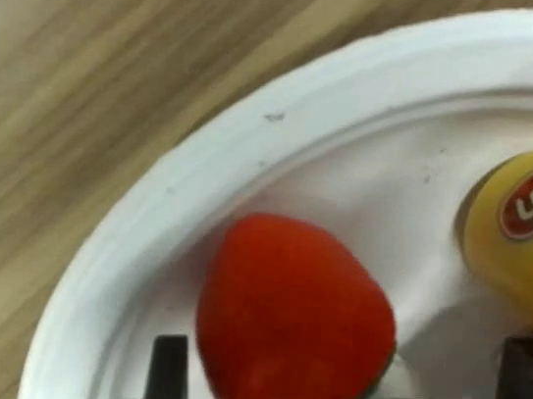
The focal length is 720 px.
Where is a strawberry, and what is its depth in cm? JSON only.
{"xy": [295, 318], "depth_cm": 14.2}
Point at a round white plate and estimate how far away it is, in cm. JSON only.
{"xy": [356, 148], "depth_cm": 16.6}
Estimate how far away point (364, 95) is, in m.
0.144
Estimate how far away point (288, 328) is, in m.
0.142
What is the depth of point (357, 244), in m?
0.182
